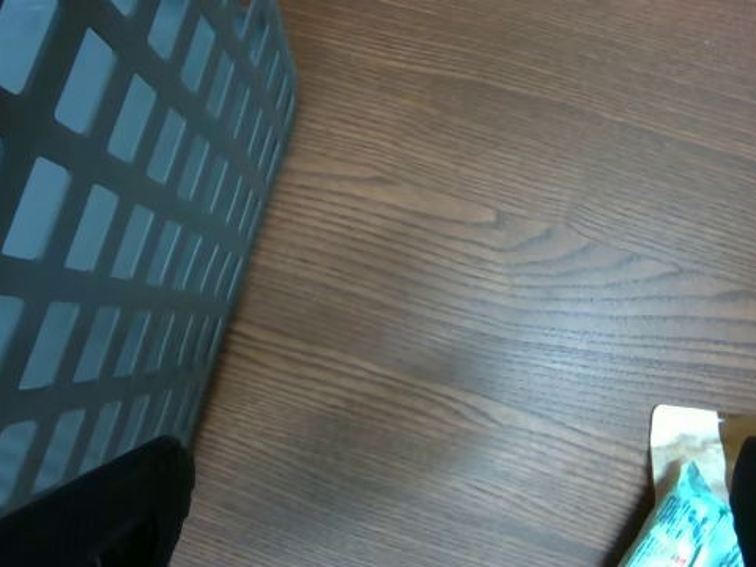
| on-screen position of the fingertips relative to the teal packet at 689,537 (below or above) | above |
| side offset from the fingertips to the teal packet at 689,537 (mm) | right: 138 |
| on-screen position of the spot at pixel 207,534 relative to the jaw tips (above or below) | below |
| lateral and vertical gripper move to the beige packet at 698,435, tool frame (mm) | right: 162 and down: 164 |
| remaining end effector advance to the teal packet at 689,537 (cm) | 13.1 |
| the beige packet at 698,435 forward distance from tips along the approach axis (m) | 0.187 |
